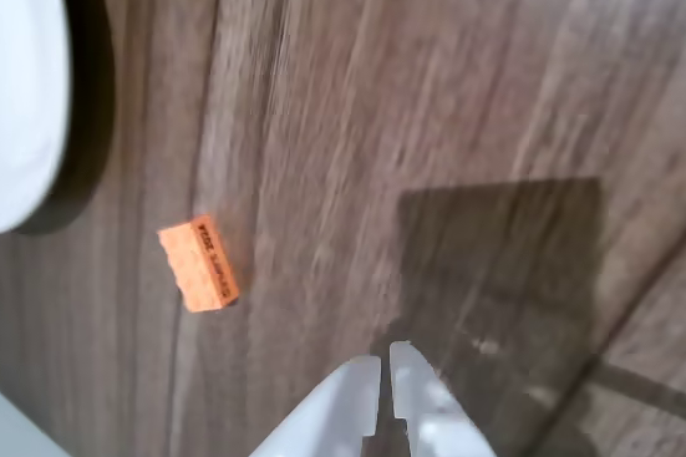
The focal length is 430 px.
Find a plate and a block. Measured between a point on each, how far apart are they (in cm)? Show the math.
Plate: pixel (9, 62), depth: about 19.7 cm
Block: pixel (198, 263), depth: about 16.4 cm
Offset in the image plane: about 13.0 cm
Depth offset = 19.7 - 16.4 = 3.3 cm
Total distance = sqrt(offset in the image plane^2 + depth offset^2) = sqrt(13.0^2 + 3.3^2) = 13.4 cm
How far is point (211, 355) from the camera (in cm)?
18.9
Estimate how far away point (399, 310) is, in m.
0.140
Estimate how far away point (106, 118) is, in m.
0.186
